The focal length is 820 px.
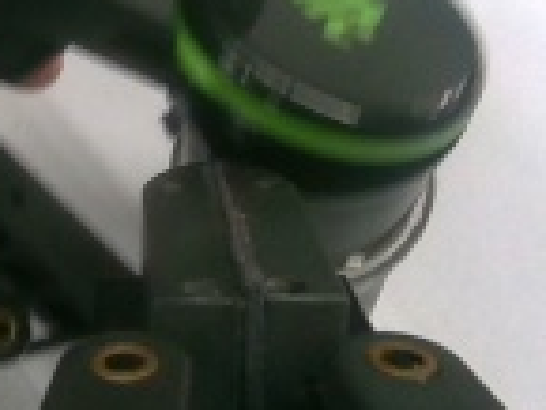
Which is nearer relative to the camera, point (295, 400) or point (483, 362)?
point (295, 400)

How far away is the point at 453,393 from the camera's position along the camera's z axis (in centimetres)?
8.4

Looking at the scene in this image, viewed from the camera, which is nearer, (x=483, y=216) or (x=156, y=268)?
(x=156, y=268)

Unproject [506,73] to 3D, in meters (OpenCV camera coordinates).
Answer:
(0.065, -0.038, 0.249)

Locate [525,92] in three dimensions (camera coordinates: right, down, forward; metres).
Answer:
(0.070, -0.032, 0.245)

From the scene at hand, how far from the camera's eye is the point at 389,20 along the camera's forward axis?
106 millimetres

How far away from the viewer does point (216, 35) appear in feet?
0.332

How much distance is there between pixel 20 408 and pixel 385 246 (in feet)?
0.347

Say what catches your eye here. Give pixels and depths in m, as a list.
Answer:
- black lid [329,47]: 0.102 m

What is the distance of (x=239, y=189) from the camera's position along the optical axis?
0.356 ft

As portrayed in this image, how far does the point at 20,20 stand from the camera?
5.55 inches

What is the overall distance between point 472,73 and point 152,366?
0.054 m

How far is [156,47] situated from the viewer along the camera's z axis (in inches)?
5.78

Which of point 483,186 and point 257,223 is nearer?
point 257,223

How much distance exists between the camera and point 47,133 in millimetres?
228

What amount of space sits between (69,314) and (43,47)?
0.238ft

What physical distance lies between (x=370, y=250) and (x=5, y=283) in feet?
0.185

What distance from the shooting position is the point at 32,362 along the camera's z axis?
193 mm
